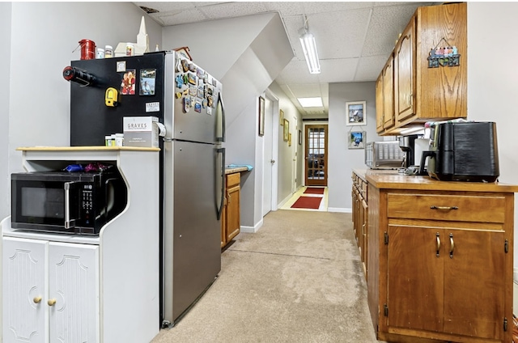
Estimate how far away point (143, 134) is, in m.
1.546
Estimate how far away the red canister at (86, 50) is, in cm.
183.2
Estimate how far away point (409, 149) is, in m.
2.643
